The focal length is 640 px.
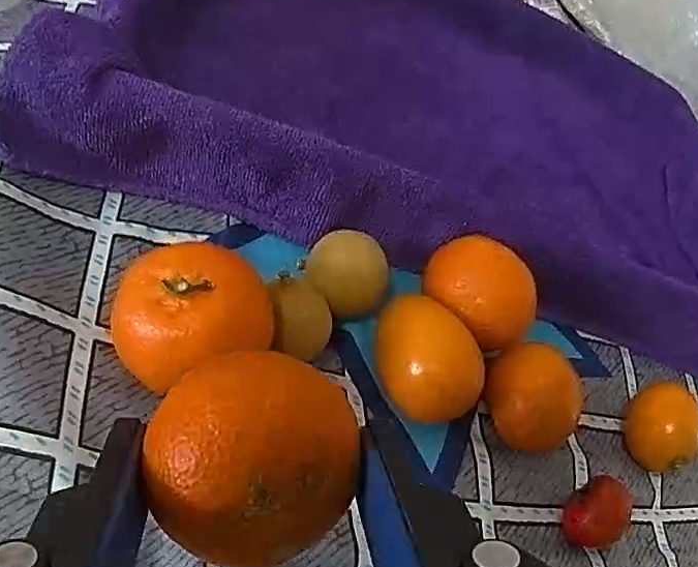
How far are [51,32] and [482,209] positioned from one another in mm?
150

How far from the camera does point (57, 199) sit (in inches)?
7.32

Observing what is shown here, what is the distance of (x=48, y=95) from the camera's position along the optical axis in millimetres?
171

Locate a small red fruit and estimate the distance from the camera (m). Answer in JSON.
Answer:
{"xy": [597, 509], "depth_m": 0.181}

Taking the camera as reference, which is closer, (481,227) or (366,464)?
(366,464)

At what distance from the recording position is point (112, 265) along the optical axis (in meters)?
0.182

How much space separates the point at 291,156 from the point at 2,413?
11.2cm

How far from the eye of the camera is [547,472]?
0.655ft

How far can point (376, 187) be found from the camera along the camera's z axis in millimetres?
200

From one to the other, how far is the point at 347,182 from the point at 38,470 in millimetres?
124

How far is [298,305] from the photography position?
0.176 metres

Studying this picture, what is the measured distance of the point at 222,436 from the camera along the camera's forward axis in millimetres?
98

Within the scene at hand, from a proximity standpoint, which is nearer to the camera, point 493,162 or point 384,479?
point 384,479

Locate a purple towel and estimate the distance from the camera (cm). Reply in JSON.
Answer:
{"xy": [367, 95], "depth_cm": 27.7}

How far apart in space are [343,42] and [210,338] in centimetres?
20.2

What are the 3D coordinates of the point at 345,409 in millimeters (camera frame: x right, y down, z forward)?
(0, 22, 111)

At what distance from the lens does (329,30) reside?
300 millimetres

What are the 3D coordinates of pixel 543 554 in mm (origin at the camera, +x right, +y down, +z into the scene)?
(63, 84, 181)

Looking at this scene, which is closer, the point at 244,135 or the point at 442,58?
the point at 244,135
